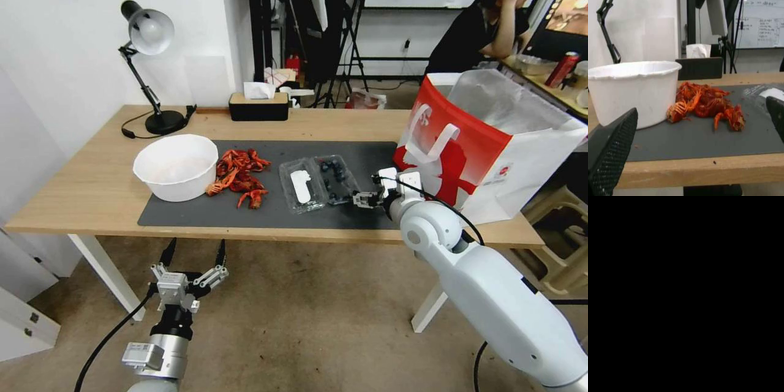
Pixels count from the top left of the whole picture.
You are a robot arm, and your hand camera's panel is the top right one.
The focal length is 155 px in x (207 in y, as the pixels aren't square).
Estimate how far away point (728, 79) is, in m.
0.76
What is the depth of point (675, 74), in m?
0.35
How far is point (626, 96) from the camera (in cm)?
29.5
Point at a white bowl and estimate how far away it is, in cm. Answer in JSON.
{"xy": [632, 89], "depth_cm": 29.3}
